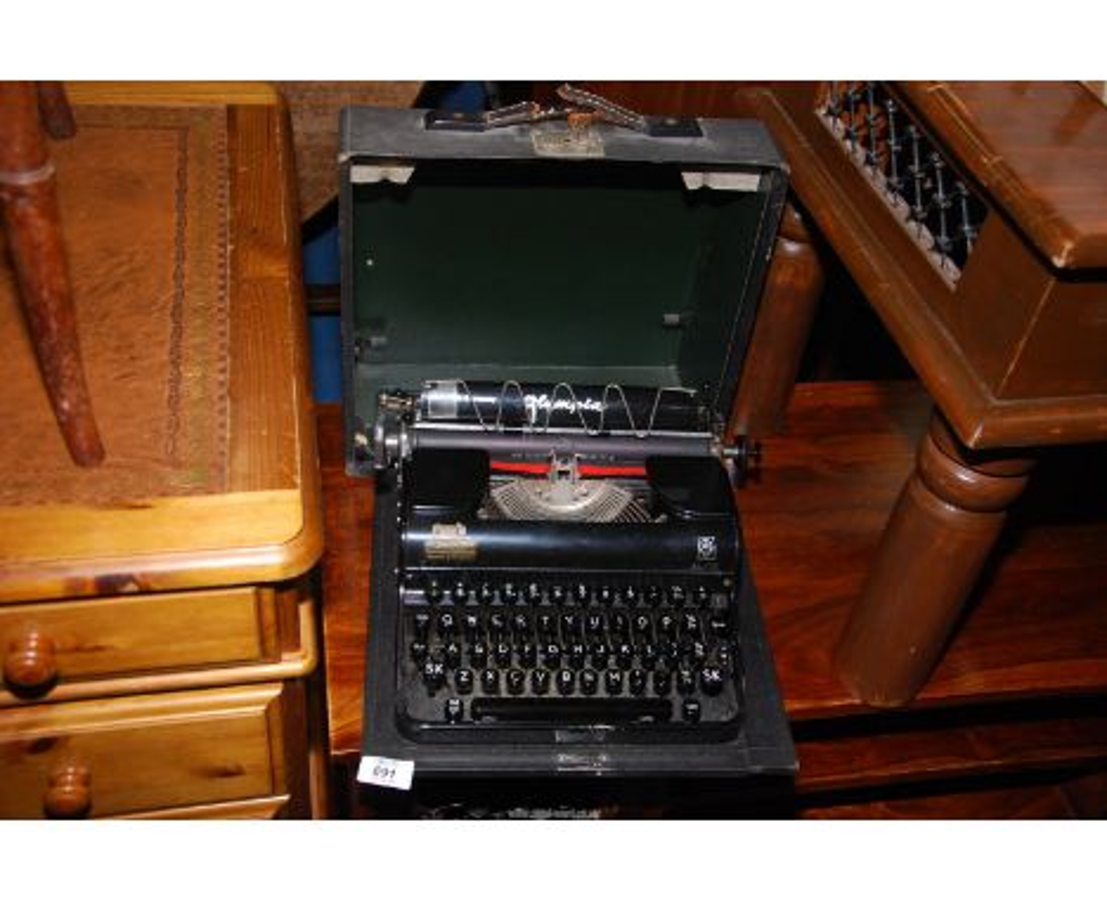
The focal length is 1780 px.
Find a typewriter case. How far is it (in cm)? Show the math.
Pixel: (549, 320)
Edges: (540, 126), (568, 774)
Size in the image = √((568 − 540)² + (774 − 126)²) = 649 px
Physical size ≈ 55.3 cm
Distance = focal length × physical size ÷ size in the image = 1780 × 55.3 ÷ 649 = 151.7 cm
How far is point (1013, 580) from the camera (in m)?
1.51
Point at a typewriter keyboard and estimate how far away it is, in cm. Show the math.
Pixel: (571, 655)
Edges: (398, 651), (739, 660)
Size in the image = √((739 − 398)² + (660 − 651)²) = 341 px
Physical size ≈ 25.8 cm
Distance = focal length × physical size ÷ size in the image = 1780 × 25.8 ÷ 341 = 134.7 cm
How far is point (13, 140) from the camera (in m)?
1.08
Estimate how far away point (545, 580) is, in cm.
135.6
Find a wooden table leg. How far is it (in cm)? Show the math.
Pixel: (926, 566)
Edges: (864, 700), (978, 452)
Size in the image = √((978 − 864)² + (700 − 452)²) = 273 px
Physical size ≈ 19.6 cm
Distance = focal length × physical size ÷ size in the image = 1780 × 19.6 ÷ 273 = 127.8 cm
